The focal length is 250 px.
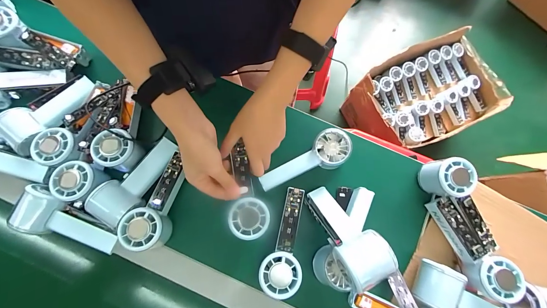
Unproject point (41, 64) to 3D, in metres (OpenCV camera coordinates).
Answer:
(-0.382, -0.147, 0.417)

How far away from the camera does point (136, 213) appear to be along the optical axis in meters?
0.354

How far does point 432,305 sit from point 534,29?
1.741 meters

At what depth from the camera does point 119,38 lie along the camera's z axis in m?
0.278

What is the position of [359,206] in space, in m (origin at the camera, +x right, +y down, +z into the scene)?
(0.130, 0.080, 0.377)

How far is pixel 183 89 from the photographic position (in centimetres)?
31.4

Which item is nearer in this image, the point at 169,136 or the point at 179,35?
the point at 179,35

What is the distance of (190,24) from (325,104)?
99.2 cm

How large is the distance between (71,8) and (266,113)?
226mm

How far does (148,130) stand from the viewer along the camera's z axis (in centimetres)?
43.2

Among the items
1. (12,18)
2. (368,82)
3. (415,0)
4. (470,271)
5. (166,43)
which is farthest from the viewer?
(415,0)

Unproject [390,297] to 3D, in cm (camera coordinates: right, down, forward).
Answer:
(17.9, 21.9, 37.7)

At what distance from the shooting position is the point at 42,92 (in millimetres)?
417

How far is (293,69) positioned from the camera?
0.317 m

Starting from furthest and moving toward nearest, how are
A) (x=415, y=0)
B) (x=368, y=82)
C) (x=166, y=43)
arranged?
(x=415, y=0) → (x=368, y=82) → (x=166, y=43)

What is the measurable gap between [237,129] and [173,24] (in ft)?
0.501

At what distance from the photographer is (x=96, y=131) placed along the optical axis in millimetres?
386

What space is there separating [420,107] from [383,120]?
0.191 m

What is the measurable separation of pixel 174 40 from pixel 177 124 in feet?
0.365

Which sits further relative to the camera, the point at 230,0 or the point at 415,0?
the point at 415,0

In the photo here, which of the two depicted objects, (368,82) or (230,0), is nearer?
(230,0)

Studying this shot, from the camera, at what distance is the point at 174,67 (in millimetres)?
306

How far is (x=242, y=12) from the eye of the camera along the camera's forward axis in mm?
340
